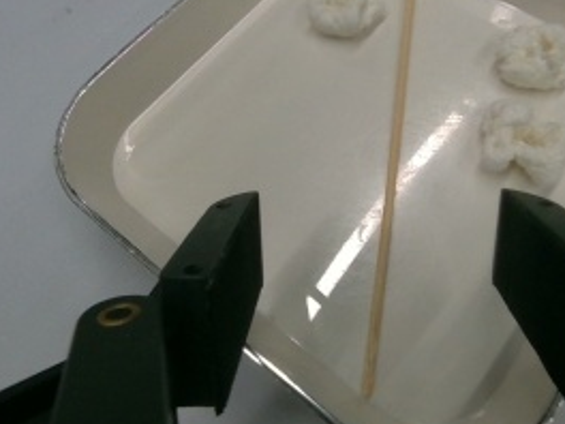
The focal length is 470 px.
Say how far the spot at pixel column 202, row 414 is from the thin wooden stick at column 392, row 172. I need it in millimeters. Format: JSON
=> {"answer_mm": 84}
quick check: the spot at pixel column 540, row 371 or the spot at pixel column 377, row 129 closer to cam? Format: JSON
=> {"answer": "spot at pixel column 540, row 371"}
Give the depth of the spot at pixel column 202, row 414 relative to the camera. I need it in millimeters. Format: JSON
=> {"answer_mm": 122}
